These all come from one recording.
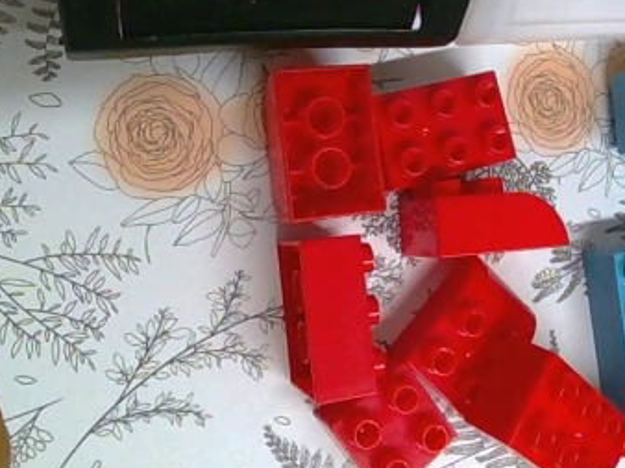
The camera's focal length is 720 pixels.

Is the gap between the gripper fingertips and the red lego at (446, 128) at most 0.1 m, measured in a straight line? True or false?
False
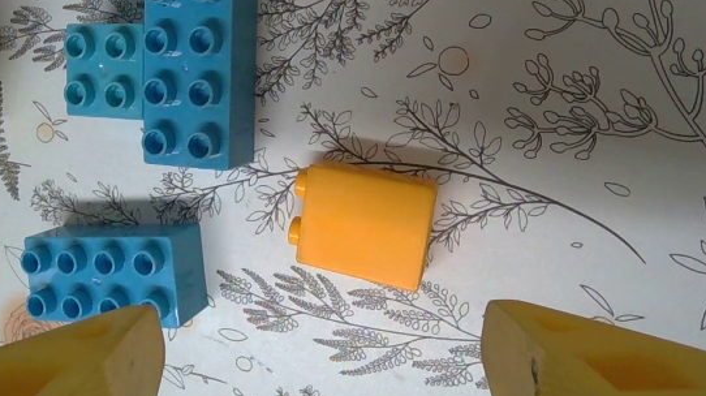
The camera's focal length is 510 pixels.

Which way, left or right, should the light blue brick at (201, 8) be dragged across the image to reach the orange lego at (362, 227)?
Right
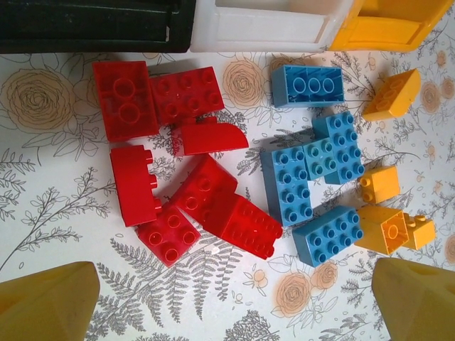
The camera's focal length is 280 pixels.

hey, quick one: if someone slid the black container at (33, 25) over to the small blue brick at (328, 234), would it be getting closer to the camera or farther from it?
Farther
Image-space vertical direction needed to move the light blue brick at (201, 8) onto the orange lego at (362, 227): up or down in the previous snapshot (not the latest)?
Down
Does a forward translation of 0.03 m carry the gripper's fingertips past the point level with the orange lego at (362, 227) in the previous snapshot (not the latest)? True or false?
False
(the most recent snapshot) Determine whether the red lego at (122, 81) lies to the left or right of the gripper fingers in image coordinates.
Left
